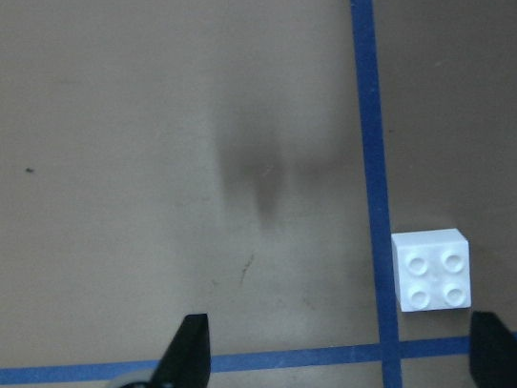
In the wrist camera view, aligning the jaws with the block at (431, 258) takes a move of 4.4 centimeters right and 0.8 centimeters up.
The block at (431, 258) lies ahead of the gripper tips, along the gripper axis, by 4.2 centimeters.
